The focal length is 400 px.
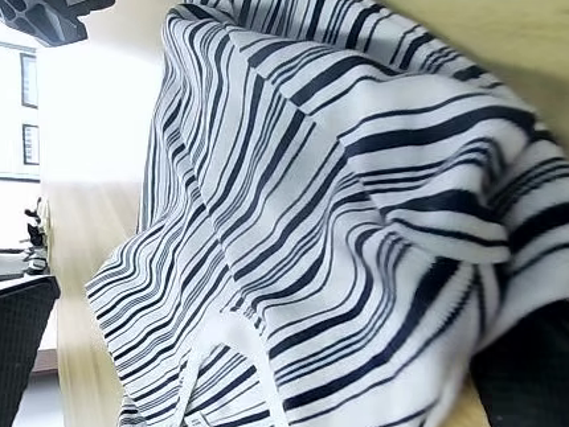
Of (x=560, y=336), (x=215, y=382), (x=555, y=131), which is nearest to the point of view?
(x=560, y=336)

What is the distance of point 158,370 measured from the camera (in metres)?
0.22

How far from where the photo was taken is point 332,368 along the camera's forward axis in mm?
104

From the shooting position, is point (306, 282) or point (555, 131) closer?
point (555, 131)

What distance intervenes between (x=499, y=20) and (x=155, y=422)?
0.751 ft

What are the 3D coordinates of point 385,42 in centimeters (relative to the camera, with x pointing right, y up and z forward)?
(2.7, 4.5, 11.6)

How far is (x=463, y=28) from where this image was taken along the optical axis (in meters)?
0.10

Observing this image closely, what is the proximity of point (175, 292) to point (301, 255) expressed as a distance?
0.10 meters

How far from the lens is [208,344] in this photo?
6.73 inches

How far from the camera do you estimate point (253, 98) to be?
12.8cm

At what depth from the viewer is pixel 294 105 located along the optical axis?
0.12 metres

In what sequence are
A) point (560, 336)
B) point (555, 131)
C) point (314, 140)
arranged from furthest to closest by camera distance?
1. point (314, 140)
2. point (555, 131)
3. point (560, 336)

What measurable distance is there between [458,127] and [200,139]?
118 mm

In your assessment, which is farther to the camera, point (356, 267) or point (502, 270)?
point (356, 267)

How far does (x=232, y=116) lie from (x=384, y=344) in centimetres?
8.6

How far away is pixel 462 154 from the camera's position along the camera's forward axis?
65 millimetres

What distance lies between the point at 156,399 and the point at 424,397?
6.99 inches

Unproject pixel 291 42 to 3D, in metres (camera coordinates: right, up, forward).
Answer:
(0.002, 0.050, 0.128)

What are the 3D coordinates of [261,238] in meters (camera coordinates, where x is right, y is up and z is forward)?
(-0.008, -0.009, 0.140)

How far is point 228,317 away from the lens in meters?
0.16

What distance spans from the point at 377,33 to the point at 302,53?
0.82 inches

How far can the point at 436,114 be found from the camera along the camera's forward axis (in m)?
0.07

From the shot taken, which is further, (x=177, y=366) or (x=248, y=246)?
(x=177, y=366)
